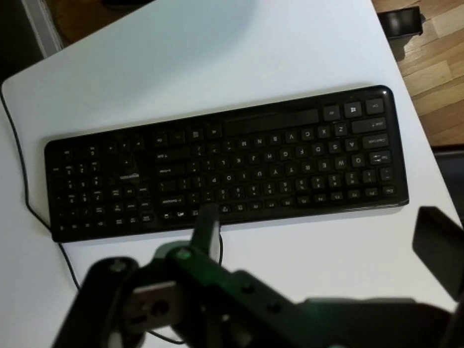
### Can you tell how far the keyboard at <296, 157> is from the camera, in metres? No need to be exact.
0.42 m

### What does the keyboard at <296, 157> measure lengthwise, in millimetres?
446 mm

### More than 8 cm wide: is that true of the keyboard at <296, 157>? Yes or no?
Yes

